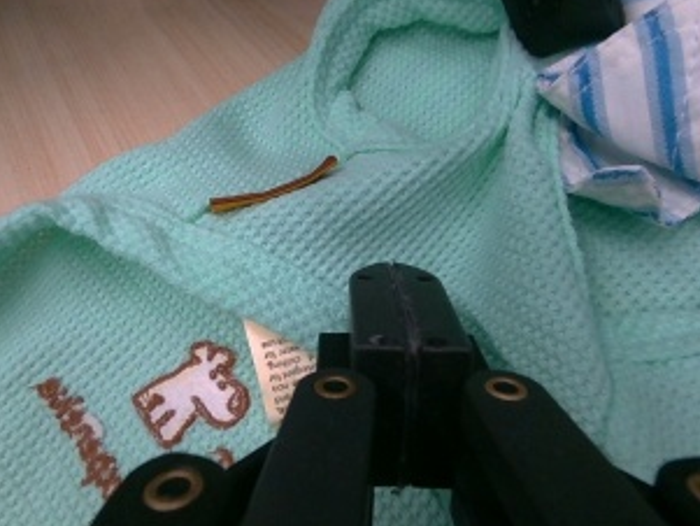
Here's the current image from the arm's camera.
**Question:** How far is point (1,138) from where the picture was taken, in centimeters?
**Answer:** 15.8 cm

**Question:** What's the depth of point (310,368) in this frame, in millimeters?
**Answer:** 95 mm

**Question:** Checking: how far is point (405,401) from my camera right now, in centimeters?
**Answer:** 7.2 cm

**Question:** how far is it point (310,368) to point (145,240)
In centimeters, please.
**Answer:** 4.9 cm

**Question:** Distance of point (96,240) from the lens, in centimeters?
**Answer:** 13.4 cm

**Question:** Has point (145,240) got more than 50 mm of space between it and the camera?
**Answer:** yes

